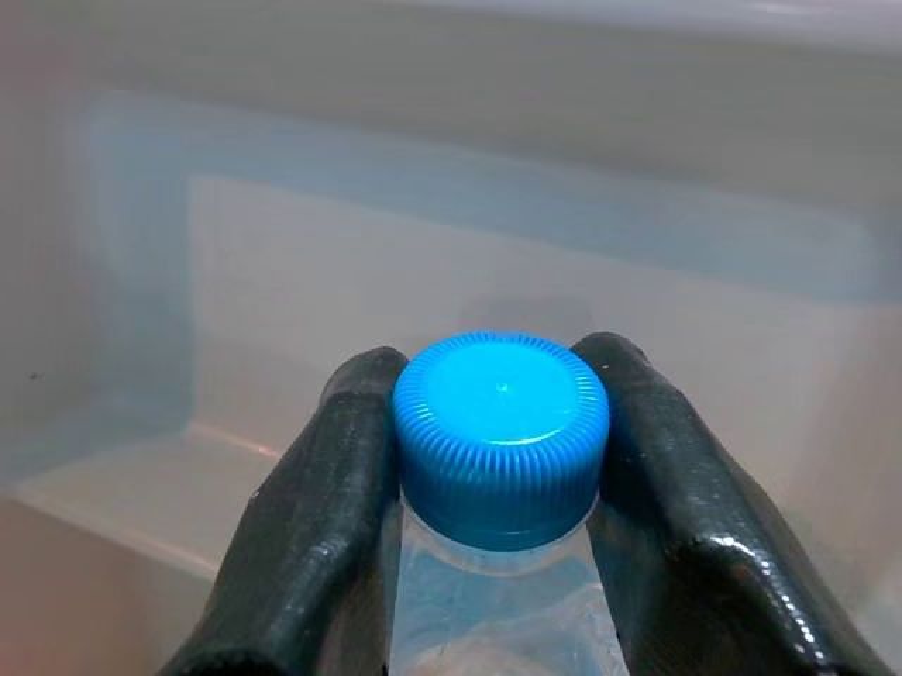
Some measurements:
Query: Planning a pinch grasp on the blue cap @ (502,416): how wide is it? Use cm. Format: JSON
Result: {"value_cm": 2.6}
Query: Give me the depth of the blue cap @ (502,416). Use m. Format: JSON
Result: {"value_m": 0.072}
